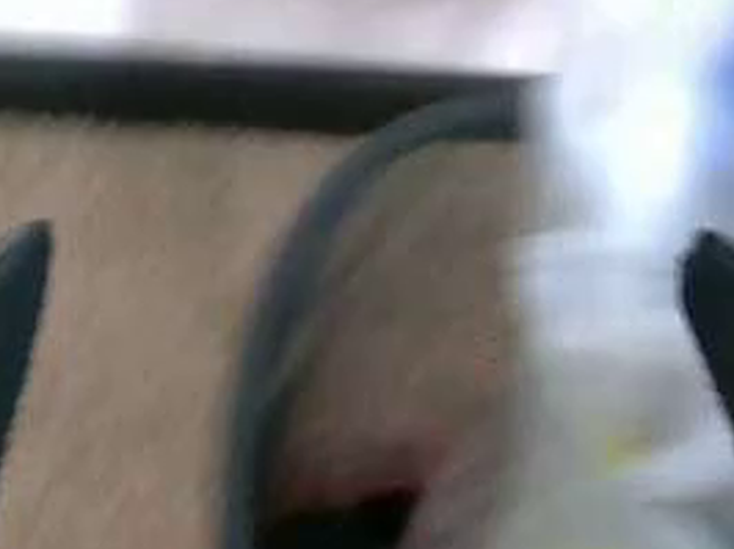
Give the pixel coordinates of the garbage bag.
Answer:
[627, 511]

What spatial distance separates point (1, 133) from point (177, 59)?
11.5 centimetres

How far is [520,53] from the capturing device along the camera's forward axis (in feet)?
1.997

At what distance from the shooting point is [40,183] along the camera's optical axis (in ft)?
1.754

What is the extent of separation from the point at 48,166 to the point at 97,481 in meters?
0.156

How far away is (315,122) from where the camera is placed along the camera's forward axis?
60.8 cm

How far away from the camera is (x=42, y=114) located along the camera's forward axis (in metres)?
0.547

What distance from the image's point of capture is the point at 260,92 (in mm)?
576

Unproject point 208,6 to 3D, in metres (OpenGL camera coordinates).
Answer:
(-0.093, 0.118, -0.520)

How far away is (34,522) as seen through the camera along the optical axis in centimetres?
46.2

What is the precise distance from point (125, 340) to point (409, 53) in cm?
22.8

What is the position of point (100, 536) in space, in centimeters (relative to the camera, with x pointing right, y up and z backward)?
(-14.3, -10.5, -47.0)

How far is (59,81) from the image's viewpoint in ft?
1.742

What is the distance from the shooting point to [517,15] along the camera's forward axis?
581 mm
